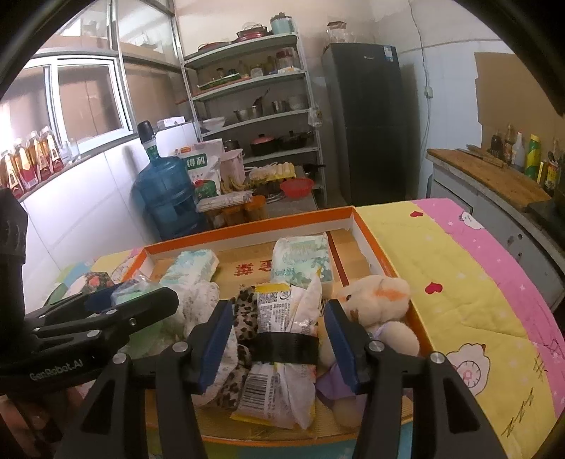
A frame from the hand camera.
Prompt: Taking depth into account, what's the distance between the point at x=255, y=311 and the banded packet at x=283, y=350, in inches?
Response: 1.8 inches

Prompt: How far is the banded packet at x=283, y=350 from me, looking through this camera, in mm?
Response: 122 millimeters

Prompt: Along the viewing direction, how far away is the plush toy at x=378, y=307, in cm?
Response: 11.7 centimeters

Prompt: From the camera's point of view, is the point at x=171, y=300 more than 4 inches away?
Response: yes

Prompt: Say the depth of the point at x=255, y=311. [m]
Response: 0.162 meters

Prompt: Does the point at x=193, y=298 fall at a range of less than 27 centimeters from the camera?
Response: yes

